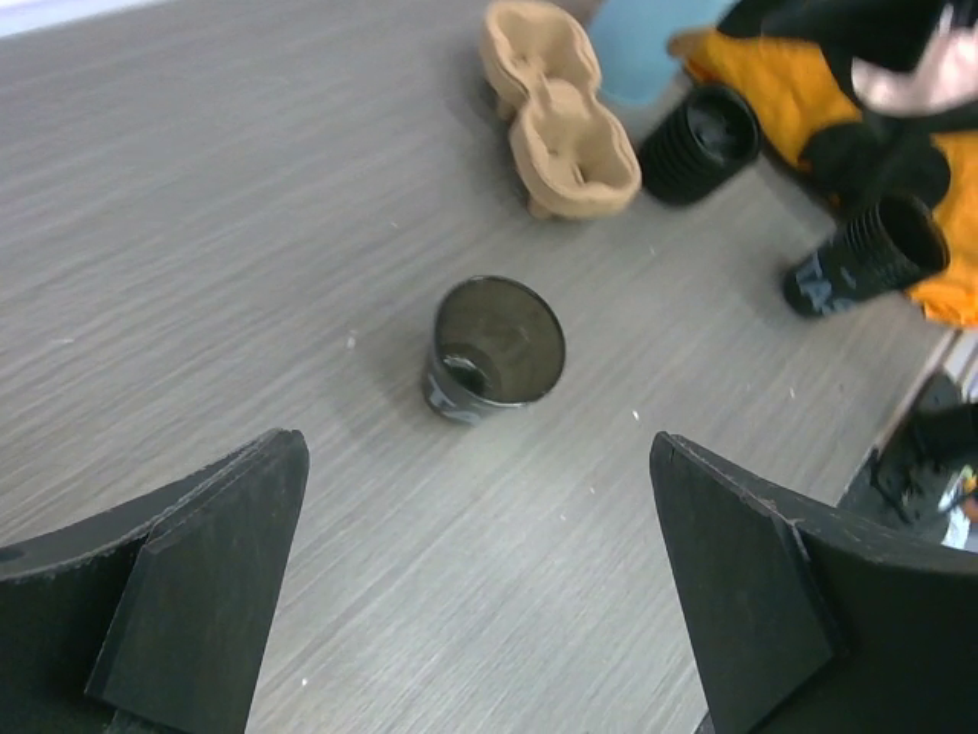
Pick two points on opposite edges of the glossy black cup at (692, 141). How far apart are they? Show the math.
Real size ≈ 8.1 cm
Endpoints: (667, 116), (729, 178)
Size in the image = √((729 − 667)² + (178 − 116)²) = 88 px
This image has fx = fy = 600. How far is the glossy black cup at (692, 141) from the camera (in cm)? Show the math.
Depth = focal length × real size / size in the image = 600 × 8.1 / 88 = 55.2 cm
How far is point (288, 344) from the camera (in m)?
0.42
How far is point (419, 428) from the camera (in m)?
0.43
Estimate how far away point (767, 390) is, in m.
0.57
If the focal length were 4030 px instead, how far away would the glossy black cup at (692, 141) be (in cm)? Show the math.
Depth = focal length × real size / size in the image = 4030 × 8.1 / 88 = 370.9 cm
